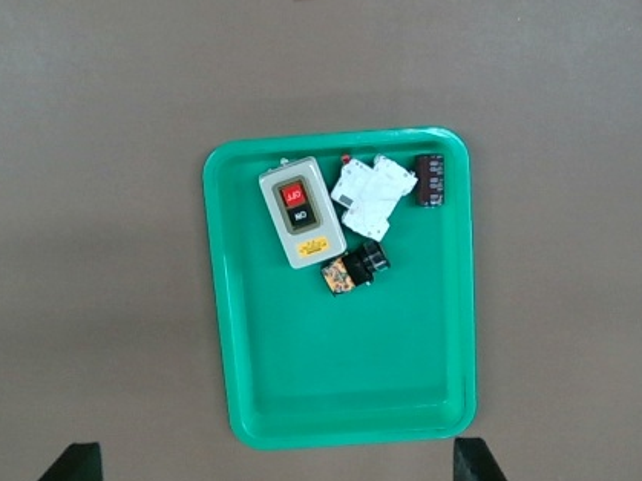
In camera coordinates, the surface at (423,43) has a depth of 583 mm.
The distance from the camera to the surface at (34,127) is 601 mm.
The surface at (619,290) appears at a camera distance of 637 mm.
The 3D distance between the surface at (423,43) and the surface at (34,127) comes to 403 mm.
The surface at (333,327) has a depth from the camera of 643 mm.
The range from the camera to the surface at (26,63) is 587 mm.
